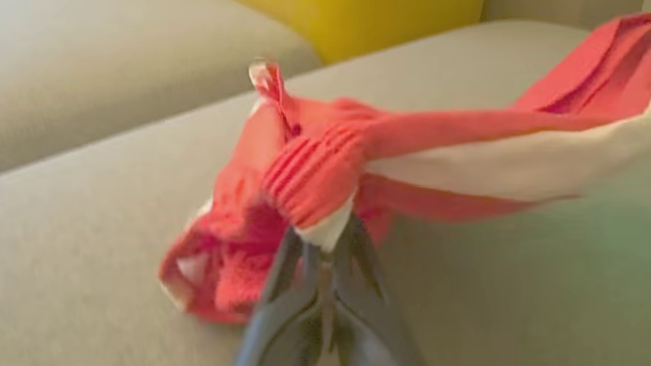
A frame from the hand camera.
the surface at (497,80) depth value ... 49.4 centimetres
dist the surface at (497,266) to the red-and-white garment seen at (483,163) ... 14.2 centimetres
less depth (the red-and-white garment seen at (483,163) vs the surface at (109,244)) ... the red-and-white garment seen at (483,163)
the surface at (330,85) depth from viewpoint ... 49.3 centimetres
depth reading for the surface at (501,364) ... 24.7 centimetres
